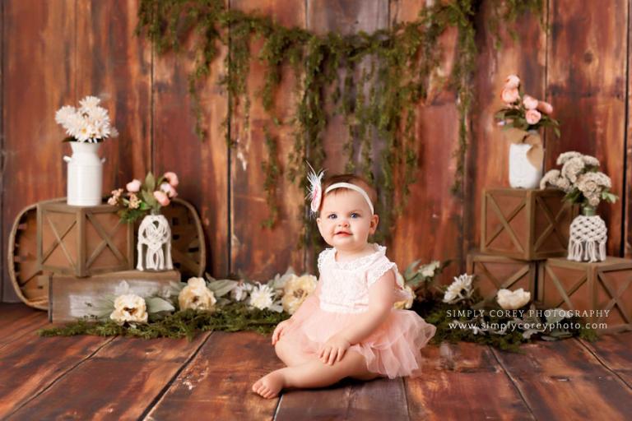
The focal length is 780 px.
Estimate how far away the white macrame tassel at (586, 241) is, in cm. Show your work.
Edges: (586, 215), (587, 262)
Actual span: about 16.1 cm
Apparent span = sqrt((587 - 586)^2 + (262 - 215)^2) = 47 px
Depth = focal length * actual span / apparent span = 780 * 16.1 / 47 = 267.2 cm
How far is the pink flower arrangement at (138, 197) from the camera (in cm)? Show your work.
Edges: (111, 205), (176, 174)
Actual span: about 26.2 cm
Apparent span = sqrt((176 - 111)^2 + (205 - 174)^2) = 72 px
Depth = focal length * actual span / apparent span = 780 * 26.2 / 72 = 283.8 cm
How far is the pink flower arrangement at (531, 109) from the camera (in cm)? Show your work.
Edges: (494, 115), (559, 126)
Actual span: about 23.7 cm
Apparent span = sqrt((559 - 494)^2 + (126 - 115)^2) = 66 px
Depth = focal length * actual span / apparent span = 780 * 23.7 / 66 = 280.1 cm
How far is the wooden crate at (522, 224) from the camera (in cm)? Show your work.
Edges: (481, 213), (576, 213)
Actual span: about 33.8 cm
Apparent span = 576 - 481 = 95 px
Depth = focal length * actual span / apparent span = 780 * 33.8 / 95 = 277.5 cm
